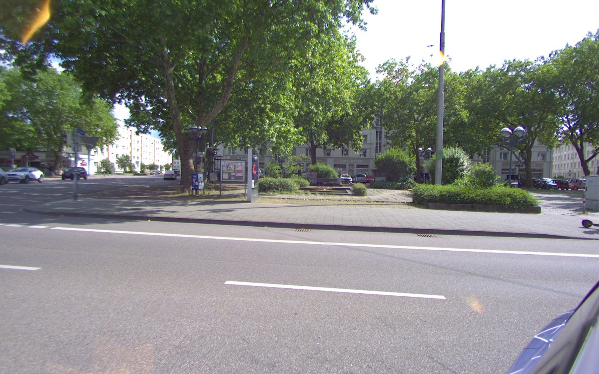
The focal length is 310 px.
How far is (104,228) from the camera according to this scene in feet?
27.5

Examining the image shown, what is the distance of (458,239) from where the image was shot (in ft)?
26.1

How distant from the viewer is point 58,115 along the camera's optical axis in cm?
5575

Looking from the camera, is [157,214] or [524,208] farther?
[524,208]

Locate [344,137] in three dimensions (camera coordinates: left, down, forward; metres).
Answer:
(-7.43, -6.68, 47.30)

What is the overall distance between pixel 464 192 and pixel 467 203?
0.56m

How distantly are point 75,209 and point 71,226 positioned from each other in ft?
11.1

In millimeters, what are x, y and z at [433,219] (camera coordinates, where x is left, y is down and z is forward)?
(-4582, 1166, 10257)

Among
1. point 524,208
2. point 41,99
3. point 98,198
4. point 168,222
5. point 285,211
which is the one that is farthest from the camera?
point 41,99

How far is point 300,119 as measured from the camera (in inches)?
744

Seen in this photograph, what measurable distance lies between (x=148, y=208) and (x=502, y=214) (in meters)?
13.6

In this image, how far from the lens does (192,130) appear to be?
55.6 ft

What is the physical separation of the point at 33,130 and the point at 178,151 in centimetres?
5112

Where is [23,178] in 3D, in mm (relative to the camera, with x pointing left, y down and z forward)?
(24827, -464, 28243)

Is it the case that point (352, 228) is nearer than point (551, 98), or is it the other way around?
point (352, 228)

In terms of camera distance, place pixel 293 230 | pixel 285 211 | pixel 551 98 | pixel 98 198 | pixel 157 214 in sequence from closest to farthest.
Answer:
pixel 293 230
pixel 157 214
pixel 285 211
pixel 98 198
pixel 551 98

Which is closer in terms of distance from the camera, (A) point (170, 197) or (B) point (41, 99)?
(A) point (170, 197)

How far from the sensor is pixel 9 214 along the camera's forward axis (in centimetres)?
1024

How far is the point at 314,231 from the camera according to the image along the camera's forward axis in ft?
29.1

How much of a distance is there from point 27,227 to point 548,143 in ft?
257

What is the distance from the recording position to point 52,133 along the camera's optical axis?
52973mm

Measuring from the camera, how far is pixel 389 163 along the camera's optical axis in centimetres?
3051

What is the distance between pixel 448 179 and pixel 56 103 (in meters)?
57.4
